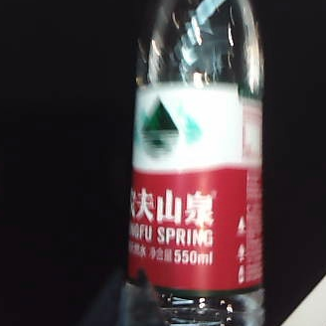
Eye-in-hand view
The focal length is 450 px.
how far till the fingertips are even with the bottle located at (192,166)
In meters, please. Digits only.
0.098
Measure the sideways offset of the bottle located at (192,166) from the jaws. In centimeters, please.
right: 1.8
